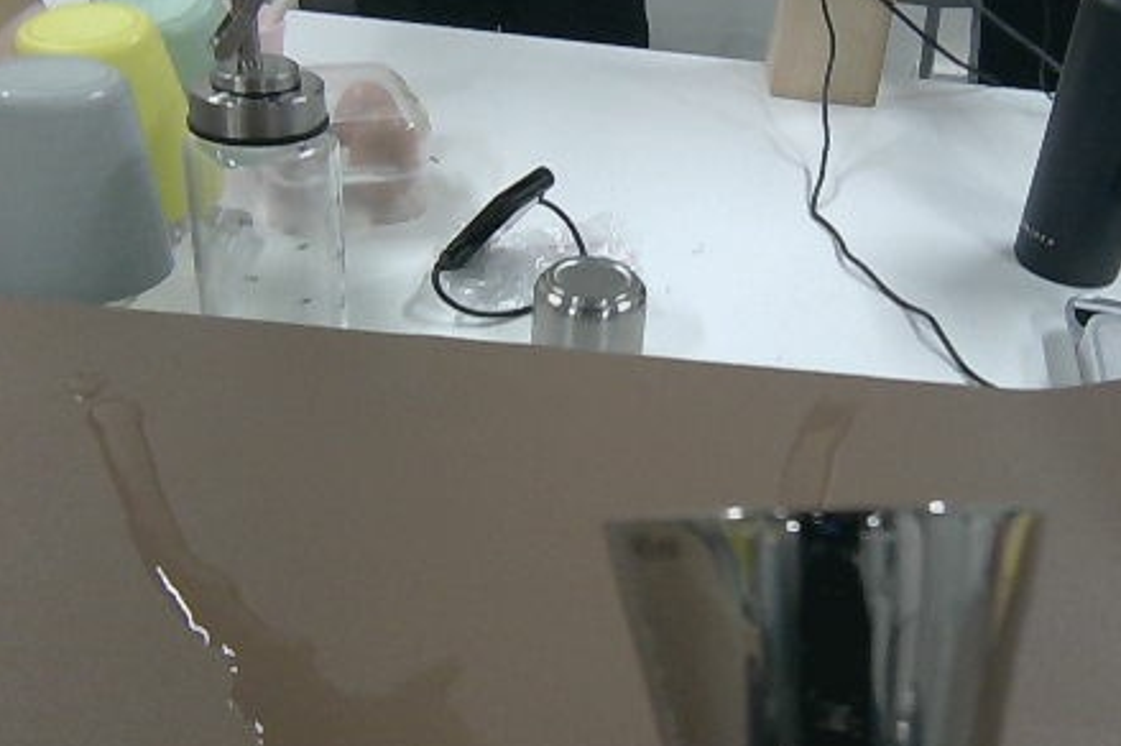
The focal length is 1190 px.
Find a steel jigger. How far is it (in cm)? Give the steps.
Pixel: (820, 698)
Edges: (654, 715), (1004, 715)
Size in pixels = 1004 - 654 = 350 px
True size ≈ 3.8 cm
Depth = focal length · true size / size in pixels = 1190 · 3.8 / 350 = 12.9 cm
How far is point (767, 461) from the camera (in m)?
0.398
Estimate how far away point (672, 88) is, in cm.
100.5
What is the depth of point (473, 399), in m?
0.407
